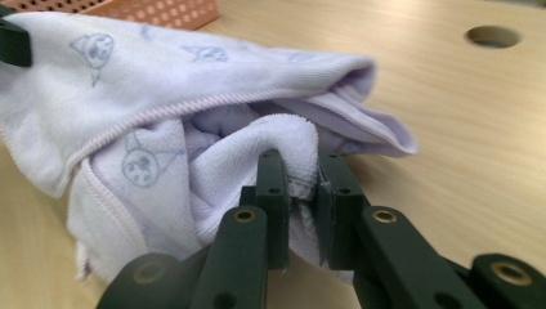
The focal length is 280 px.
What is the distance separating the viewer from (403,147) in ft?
0.607

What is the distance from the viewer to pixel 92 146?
0.389ft

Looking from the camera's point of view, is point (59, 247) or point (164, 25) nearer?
point (59, 247)

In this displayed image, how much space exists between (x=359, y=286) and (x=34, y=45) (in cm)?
21.9

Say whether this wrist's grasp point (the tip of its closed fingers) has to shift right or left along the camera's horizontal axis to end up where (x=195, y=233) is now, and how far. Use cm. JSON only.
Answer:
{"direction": "left", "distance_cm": 3.9}

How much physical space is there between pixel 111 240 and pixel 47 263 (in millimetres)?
145

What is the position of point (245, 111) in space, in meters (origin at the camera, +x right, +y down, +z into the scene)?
(-0.015, -0.024, 0.153)

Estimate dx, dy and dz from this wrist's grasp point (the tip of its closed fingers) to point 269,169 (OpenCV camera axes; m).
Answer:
(-0.010, -0.004, -0.022)

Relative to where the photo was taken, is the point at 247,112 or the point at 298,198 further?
the point at 247,112

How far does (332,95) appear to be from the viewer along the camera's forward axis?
16.5 cm

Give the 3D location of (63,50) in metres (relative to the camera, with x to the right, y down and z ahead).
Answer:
(-0.121, -0.061, 0.161)

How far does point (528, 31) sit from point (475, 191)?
230mm

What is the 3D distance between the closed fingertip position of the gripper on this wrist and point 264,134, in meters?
0.021

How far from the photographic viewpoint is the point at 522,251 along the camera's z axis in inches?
6.44

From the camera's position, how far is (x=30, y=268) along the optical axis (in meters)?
0.208

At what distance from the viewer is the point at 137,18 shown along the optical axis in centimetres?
37.0

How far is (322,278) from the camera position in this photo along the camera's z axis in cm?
17.2

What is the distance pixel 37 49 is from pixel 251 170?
15.9 centimetres

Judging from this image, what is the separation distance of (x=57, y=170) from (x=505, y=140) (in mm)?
307

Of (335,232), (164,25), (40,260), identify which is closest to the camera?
(335,232)

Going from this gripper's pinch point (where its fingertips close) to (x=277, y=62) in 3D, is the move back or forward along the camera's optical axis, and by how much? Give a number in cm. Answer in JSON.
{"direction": "forward", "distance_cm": 3.4}

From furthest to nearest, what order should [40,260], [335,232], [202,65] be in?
[40,260]
[202,65]
[335,232]

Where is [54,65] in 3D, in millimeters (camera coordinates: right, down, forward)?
(-129, -54, 165)

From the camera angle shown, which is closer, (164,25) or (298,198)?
(298,198)

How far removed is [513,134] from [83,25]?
31.0cm

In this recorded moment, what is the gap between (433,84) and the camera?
26.7cm

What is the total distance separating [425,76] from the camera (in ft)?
0.906
